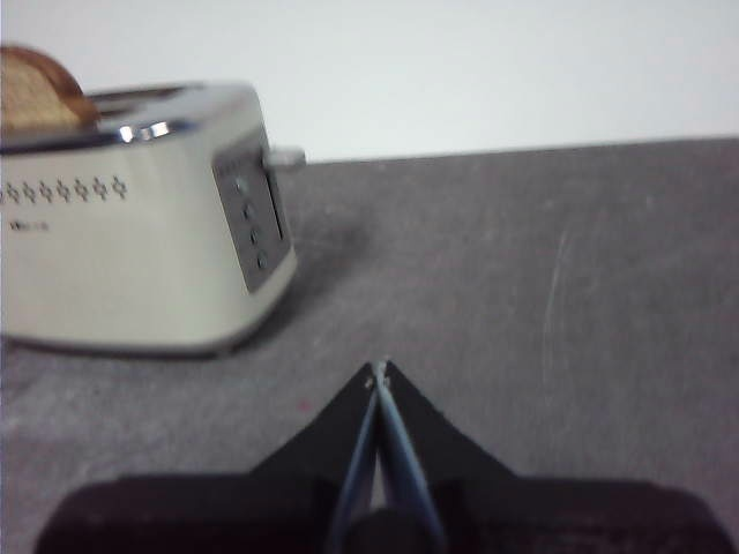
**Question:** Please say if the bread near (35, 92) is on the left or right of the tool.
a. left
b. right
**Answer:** a.

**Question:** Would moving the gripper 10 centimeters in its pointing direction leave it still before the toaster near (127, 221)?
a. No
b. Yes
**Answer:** b.

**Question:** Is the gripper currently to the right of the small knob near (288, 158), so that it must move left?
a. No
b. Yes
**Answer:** b.

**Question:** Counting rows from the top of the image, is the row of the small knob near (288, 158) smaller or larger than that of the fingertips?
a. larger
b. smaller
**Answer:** b.

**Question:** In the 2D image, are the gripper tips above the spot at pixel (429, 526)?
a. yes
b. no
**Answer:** a.

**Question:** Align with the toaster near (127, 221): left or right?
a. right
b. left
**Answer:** b.

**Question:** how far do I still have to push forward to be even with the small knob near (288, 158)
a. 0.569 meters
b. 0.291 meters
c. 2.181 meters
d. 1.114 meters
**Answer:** b.

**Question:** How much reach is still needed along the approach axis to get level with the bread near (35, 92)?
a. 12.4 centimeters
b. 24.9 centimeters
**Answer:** b.

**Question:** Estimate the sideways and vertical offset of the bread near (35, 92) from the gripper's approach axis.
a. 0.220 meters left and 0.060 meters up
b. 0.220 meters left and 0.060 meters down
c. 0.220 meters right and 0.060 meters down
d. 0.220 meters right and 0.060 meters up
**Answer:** a.

